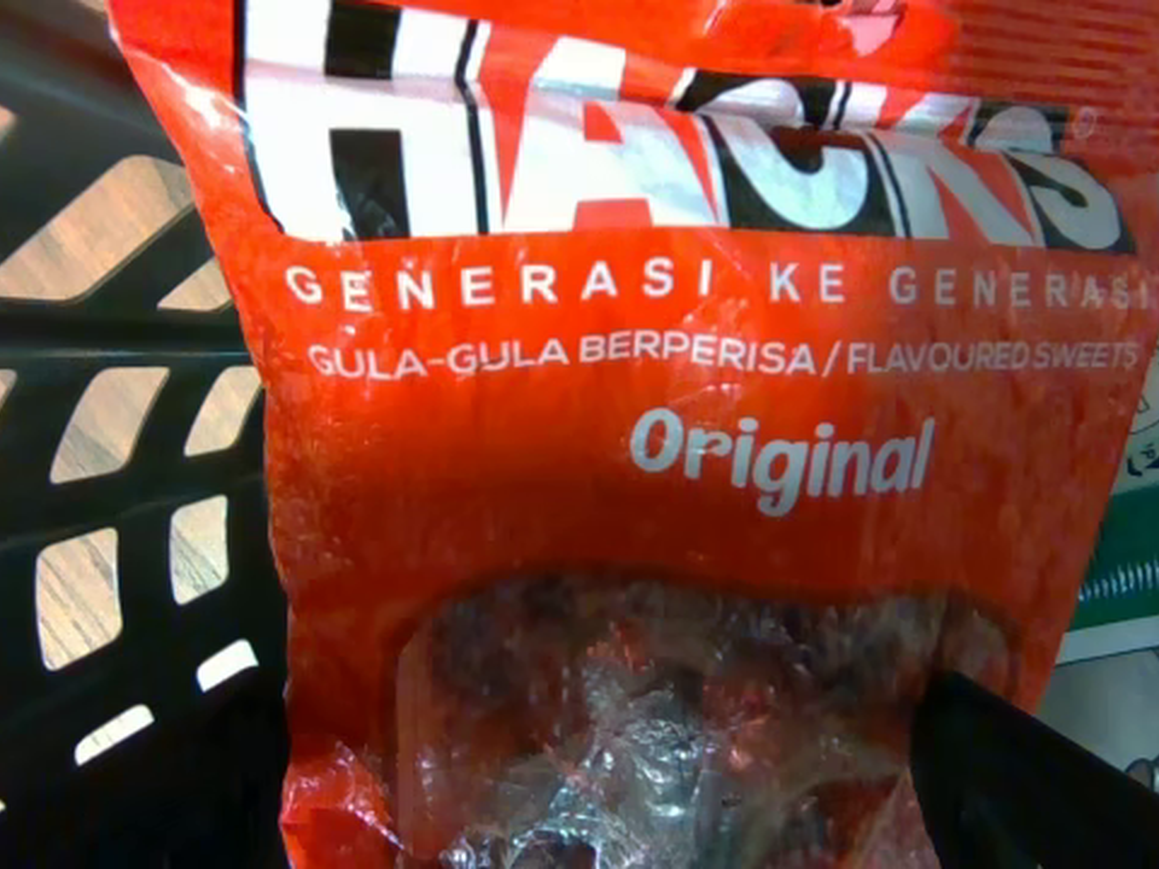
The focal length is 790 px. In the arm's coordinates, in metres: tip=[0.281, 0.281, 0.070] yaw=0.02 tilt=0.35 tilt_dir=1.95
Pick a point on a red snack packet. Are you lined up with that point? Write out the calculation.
Red snack packet: at (696, 266)
Going straight down, the gripper lands at: (583, 712)
Error right in the picture ≈ 0.012 m
Error up in the picture ≈ 0.052 m
Picture right, in the arm's axes = (cos(yaw), sin(yaw)) = (cos(0.02), sin(0.02)) = (1.000, 0.020)
Picture up, in the arm's axes = (-sin(yaw), cos(yaw)) = (-0.020, 1.000)
Move = error right × picture right + error up × picture up = 0.012 × (1.000, 0.020) + 0.052 × (-0.020, 1.000) = (0.011, 0.052) m
Goal = tip + move = (0.281, 0.281) + (0.011, 0.052) = (0.292, 0.333) m
Distance to move = √(0.011² + 0.052²) = 0.053 m
Lined up (within 0.02 m)? 0.053 ≥ 0.02, so no
